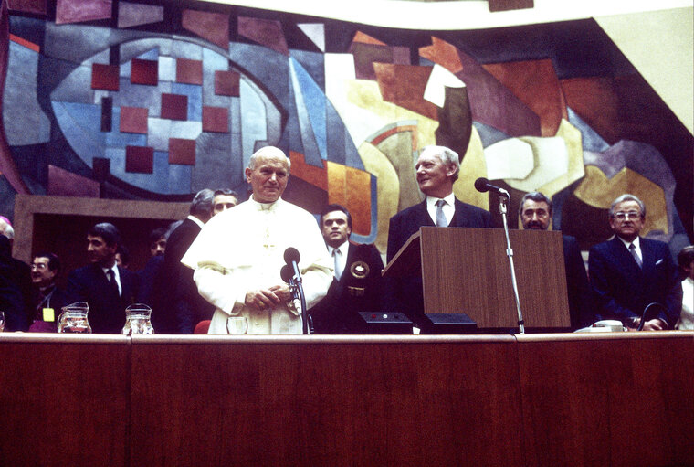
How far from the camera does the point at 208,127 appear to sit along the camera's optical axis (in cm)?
629

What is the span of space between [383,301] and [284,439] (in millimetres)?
2006

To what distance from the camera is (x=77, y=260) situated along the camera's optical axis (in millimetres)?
6133

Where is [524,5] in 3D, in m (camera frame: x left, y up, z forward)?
(-1.94, 2.48, 7.22)

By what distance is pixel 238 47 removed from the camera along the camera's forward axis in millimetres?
6512

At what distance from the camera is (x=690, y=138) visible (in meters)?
6.85

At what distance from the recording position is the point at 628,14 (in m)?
7.08

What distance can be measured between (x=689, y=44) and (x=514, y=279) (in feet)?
19.2

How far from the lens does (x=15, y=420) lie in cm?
154

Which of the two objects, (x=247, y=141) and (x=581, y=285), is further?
(x=247, y=141)

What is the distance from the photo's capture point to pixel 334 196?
644 centimetres

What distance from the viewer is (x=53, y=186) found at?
5.70 meters

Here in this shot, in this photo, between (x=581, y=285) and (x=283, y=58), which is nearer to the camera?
(x=581, y=285)

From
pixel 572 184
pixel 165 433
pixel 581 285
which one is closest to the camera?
pixel 165 433

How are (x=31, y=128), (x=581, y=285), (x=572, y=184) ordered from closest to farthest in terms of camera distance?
1. (x=581, y=285)
2. (x=31, y=128)
3. (x=572, y=184)

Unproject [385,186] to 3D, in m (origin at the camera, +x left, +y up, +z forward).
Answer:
(-0.39, 0.47, 6.61)

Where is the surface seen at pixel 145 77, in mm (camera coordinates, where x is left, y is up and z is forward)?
(1883, 1460, 6188)

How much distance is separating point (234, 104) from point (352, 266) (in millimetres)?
3217

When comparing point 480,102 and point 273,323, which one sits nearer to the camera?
point 273,323

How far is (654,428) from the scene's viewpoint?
2021 mm

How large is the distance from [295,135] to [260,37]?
1.07m

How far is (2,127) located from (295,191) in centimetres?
258

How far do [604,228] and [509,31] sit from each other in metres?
2.34
